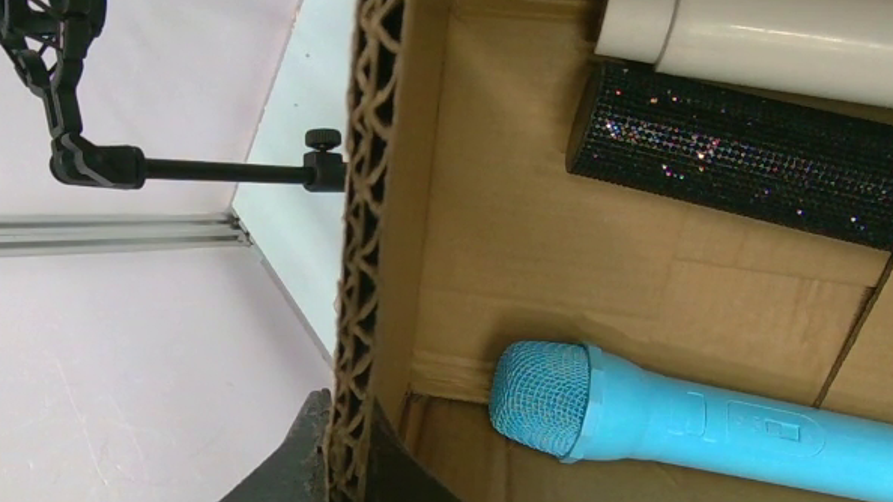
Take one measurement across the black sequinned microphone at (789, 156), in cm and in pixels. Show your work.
Actual size ≈ 3.7 cm
Edges: (774, 223), (802, 105)
Size in the image = √((802 - 774)² + (223 - 105)²) = 121 px
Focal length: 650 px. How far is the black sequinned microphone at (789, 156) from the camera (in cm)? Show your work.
Distance = focal length × actual size / size in the image = 650 × 3.7 / 121 = 19.9 cm
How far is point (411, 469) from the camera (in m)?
0.098
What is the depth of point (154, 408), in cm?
61.2
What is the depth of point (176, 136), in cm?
69.7
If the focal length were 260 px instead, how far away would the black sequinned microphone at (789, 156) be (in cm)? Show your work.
Distance = focal length × actual size / size in the image = 260 × 3.7 / 121 = 8.0 cm
